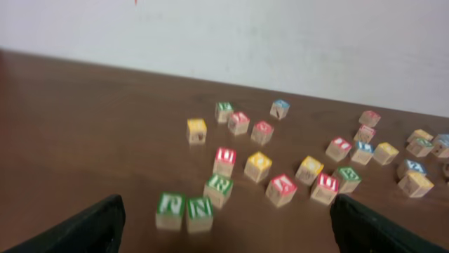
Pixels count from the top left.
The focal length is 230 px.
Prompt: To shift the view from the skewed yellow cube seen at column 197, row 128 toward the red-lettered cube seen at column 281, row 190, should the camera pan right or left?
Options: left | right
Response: right

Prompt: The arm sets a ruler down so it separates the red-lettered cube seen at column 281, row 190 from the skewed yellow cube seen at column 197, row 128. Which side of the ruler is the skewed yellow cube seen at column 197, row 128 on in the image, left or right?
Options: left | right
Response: left

